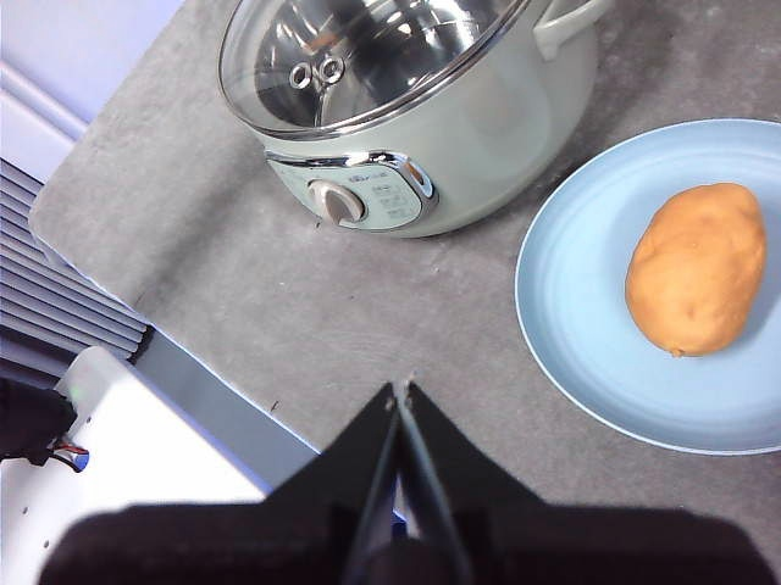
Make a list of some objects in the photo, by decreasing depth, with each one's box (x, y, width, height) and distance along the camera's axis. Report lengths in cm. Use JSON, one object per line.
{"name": "light blue plate", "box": [516, 119, 265, 336], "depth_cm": 33.8}
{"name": "orange potato", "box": [625, 183, 141, 174], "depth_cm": 26.8}

